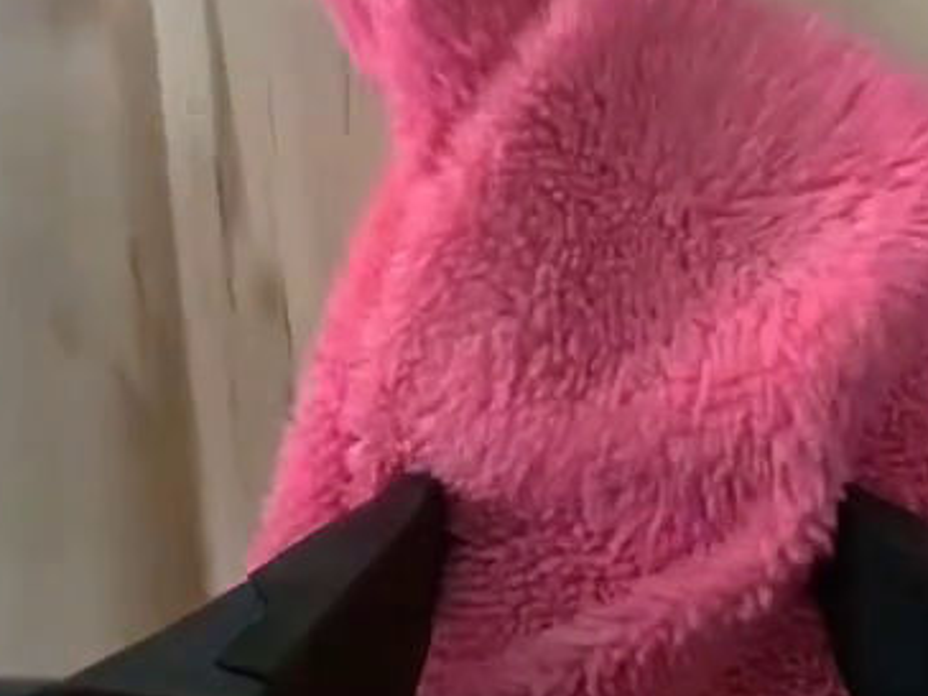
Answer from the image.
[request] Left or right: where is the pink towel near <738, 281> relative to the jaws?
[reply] right
